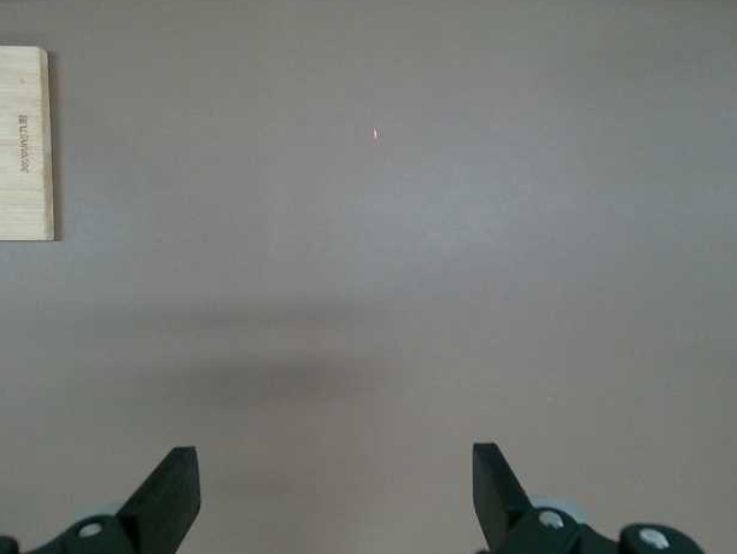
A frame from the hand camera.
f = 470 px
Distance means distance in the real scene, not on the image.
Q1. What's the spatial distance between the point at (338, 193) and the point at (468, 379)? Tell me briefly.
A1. They're about 29.6 cm apart.

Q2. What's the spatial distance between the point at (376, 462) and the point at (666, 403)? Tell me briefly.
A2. They're about 39.3 cm apart.

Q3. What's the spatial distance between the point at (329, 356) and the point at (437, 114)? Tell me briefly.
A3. They're about 34.2 cm apart.

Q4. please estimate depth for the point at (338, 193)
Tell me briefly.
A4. It's roughly 60.2 cm from the lens.

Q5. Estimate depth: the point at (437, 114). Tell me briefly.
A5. That's 59.7 cm.

